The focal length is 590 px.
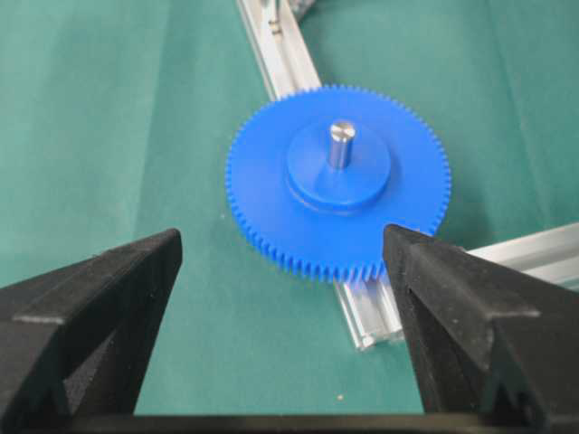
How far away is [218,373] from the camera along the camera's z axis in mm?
298

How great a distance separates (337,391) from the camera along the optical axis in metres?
0.294

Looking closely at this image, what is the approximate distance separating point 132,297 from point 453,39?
1.164ft

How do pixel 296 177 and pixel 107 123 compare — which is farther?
pixel 107 123

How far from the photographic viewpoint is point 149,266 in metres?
0.131

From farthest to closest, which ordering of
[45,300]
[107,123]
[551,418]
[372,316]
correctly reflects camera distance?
[107,123], [372,316], [45,300], [551,418]

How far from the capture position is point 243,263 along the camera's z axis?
327 millimetres

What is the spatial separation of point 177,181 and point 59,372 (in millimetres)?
269

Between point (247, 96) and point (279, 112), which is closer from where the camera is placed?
point (279, 112)

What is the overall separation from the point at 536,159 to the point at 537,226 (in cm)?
4.8

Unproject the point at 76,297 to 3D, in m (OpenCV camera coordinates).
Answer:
(-0.036, 0.013, 0.102)

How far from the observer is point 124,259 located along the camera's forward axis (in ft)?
0.405

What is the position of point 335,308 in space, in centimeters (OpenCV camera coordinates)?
(2.6, 4.5, 31.5)

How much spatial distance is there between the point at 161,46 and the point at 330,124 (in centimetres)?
16.0

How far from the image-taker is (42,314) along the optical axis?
0.311ft

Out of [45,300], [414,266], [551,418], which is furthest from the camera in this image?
[414,266]

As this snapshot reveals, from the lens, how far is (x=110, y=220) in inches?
13.41

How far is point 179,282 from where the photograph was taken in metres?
0.322

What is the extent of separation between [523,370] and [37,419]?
0.228 feet

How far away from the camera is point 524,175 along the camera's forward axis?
0.355m

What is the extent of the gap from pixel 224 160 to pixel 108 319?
0.847 ft

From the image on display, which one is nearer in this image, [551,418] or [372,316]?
[551,418]

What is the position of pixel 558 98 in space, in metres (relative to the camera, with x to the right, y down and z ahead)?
(0.179, -0.083, 0.384)
